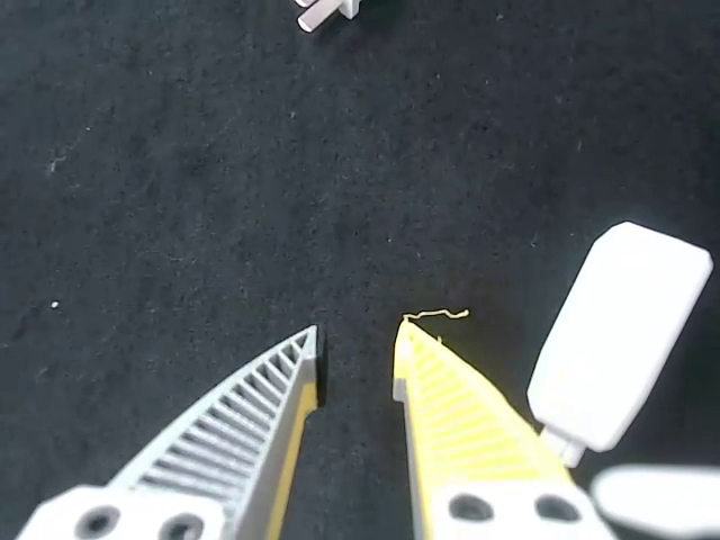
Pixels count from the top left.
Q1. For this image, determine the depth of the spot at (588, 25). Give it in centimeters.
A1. I'd say 15.4 cm.

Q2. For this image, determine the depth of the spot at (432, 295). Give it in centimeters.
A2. I'd say 14.7 cm.

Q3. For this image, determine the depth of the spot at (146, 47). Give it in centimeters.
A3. I'd say 18.5 cm.

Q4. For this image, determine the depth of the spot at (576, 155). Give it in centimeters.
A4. I'd say 14.7 cm.

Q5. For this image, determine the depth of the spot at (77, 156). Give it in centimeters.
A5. I'd say 18.2 cm.

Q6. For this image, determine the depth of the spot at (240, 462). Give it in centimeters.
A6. I'd say 8.7 cm.

